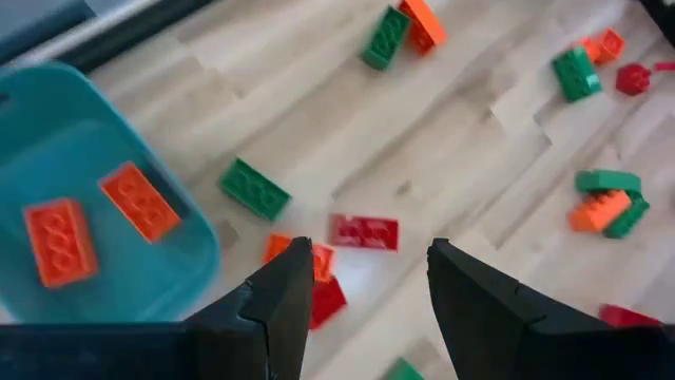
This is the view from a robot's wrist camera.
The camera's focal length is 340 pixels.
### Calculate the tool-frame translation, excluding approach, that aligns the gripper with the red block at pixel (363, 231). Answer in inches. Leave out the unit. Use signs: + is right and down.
[0.5, 3.8]

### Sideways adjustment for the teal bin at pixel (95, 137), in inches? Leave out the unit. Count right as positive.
-9.2

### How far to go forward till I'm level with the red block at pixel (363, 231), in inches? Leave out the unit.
8.2

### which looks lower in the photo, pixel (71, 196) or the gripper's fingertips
the gripper's fingertips

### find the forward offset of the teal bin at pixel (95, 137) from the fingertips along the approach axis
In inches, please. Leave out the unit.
8.2

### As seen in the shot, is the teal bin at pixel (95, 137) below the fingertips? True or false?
false

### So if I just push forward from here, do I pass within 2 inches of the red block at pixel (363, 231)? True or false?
false

